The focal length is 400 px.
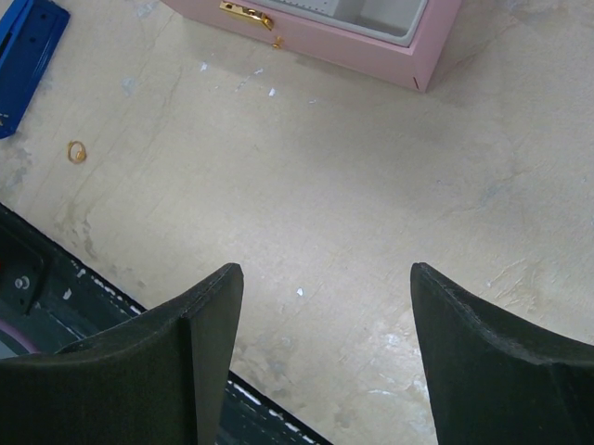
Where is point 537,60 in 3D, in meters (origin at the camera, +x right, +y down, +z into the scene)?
(0.161, -0.109, 0.258)

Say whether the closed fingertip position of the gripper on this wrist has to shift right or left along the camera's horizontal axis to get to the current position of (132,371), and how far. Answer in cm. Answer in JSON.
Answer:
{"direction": "left", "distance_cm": 3.8}

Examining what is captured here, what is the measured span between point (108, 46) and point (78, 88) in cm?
5.3

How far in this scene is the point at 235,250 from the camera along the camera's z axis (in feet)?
1.156

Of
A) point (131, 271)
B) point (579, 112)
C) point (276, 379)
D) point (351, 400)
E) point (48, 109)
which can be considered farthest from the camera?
point (48, 109)

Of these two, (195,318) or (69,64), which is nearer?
(195,318)

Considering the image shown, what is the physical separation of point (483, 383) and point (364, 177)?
0.787 feet

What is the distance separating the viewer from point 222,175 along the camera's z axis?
355 mm

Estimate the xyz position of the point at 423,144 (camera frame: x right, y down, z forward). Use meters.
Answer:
(0.093, -0.057, 0.289)

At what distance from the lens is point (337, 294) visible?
317 mm

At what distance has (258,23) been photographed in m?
0.267

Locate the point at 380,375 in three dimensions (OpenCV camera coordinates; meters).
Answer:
(0.065, 0.118, 0.306)

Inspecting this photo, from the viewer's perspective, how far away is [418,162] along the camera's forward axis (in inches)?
11.43

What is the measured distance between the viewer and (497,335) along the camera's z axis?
0.077 metres

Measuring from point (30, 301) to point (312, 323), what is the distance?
1.009 ft

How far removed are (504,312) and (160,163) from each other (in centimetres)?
34.5

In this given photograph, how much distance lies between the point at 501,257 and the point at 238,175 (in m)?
0.217

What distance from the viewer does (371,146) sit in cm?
30.4

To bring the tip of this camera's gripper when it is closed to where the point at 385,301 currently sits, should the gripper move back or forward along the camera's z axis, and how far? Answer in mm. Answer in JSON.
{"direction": "forward", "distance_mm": 154}

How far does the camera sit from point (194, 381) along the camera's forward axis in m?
0.099

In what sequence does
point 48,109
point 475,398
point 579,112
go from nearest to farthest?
point 475,398 < point 579,112 < point 48,109

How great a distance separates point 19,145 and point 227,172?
0.845 ft

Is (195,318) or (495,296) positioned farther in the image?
(495,296)

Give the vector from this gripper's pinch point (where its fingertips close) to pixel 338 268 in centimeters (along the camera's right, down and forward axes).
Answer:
(2.2, 1.9, 16.8)

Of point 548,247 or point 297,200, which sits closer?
point 548,247

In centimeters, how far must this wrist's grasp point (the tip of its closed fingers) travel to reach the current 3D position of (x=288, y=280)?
18.8

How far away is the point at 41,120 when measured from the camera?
437 mm
